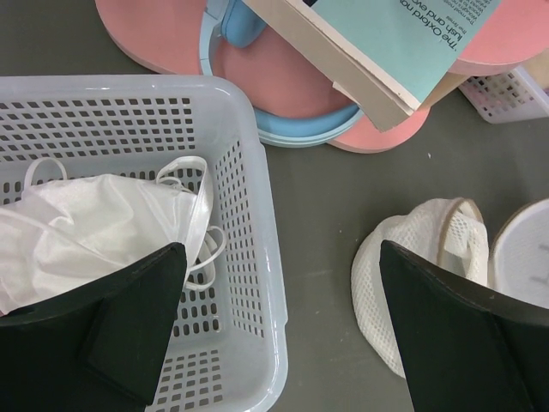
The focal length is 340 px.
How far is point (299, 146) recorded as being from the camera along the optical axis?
13.59 inches

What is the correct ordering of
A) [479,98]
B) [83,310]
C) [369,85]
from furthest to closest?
[479,98] > [369,85] > [83,310]

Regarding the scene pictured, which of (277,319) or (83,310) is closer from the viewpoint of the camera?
(83,310)

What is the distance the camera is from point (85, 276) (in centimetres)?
26.3

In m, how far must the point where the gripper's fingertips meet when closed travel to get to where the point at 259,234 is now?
0.11

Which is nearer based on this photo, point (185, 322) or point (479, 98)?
point (185, 322)

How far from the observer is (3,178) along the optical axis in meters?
0.32

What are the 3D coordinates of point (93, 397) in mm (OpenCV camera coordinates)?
(-45, 46, 80)

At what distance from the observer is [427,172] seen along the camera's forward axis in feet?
1.36

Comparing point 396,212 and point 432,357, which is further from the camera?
point 396,212

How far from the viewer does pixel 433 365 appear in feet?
0.31

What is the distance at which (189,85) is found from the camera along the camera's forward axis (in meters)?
0.27

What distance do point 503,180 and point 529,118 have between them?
0.282 ft

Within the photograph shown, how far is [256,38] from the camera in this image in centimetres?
36.8

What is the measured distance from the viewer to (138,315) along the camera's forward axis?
10.1cm

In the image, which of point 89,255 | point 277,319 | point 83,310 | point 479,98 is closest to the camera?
point 83,310

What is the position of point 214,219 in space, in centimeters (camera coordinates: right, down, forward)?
(-6.7, 1.3, 35.1)

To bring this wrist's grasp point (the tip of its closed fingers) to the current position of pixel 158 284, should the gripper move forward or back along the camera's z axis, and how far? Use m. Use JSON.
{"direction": "back", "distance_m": 0.032}

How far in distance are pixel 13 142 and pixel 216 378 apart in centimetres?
27.0

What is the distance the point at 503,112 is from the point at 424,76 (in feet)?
1.00

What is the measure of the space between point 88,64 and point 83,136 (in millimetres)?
107

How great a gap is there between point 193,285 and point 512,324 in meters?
0.29

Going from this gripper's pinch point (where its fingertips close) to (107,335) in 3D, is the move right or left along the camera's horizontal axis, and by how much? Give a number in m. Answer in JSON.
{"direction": "left", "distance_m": 0.044}

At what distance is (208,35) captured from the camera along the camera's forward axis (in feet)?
1.01

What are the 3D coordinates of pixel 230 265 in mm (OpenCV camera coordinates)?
(-47, 57, 324)

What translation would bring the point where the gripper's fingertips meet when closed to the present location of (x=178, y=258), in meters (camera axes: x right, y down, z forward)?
(-0.043, 0.003, -0.009)

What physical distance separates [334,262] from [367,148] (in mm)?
133
